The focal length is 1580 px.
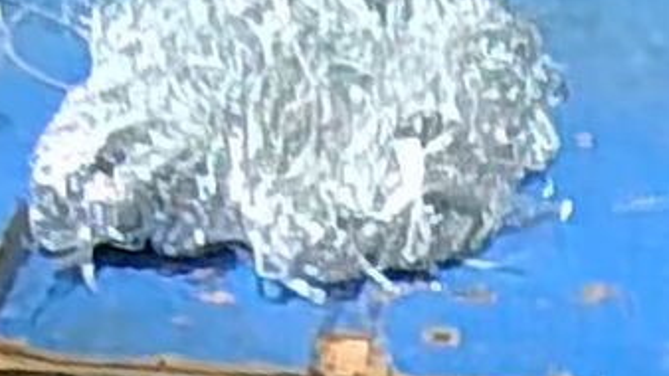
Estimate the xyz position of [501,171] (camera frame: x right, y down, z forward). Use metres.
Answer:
(0.091, -0.009, 0.861)

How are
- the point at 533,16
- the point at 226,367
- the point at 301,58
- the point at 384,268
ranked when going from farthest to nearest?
the point at 533,16 → the point at 301,58 → the point at 384,268 → the point at 226,367

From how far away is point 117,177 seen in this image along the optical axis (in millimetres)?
787

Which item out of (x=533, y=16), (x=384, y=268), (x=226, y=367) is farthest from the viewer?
(x=533, y=16)

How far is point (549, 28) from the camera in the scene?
3.435 ft

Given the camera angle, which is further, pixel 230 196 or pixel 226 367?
pixel 230 196

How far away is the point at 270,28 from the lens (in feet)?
3.084

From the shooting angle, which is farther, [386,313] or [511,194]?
[511,194]

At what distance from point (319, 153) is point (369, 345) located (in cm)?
15.0

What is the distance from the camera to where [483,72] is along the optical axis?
93.5cm

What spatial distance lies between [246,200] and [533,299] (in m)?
0.148

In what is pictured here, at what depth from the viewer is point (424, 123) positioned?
81.7cm

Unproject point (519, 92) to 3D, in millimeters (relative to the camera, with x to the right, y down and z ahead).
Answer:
(111, -58, 950)

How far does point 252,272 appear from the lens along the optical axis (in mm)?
775

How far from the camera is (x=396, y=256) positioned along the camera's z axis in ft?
2.547

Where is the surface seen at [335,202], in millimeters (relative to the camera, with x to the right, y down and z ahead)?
(1, 7, 791)

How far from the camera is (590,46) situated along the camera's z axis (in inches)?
40.35

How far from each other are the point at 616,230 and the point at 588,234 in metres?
0.017

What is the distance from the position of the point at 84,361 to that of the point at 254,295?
0.090 meters

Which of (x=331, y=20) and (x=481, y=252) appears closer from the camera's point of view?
(x=481, y=252)

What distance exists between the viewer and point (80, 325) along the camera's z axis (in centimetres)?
74.5

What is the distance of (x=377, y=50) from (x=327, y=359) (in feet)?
0.987

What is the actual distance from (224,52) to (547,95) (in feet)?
0.660
